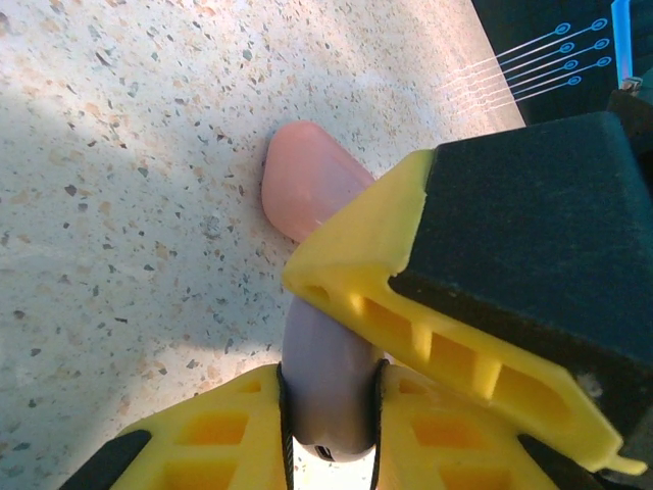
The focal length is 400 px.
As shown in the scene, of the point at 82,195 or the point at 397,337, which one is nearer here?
the point at 397,337

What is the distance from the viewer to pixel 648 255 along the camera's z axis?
0.047m

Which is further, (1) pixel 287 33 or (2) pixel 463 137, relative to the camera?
(2) pixel 463 137

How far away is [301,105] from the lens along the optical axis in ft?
0.565

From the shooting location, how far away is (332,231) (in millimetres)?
79

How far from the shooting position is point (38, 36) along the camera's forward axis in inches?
3.64

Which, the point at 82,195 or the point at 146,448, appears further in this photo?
the point at 82,195

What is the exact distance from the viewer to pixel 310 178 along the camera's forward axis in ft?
0.447

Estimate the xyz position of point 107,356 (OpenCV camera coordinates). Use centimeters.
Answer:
(-5.2, 2.7, 9.4)

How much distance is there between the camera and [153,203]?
110 mm

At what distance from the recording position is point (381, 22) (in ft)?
0.837

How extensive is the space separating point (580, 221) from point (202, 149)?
0.107 metres

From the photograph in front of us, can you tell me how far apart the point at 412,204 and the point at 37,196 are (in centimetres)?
8.2

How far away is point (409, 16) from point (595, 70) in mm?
448

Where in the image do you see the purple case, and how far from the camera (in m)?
(318, 337), 0.079 m

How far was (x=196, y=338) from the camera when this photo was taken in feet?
0.375

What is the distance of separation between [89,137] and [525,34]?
23.82 inches

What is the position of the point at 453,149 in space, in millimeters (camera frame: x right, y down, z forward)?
(24, -18, 74)
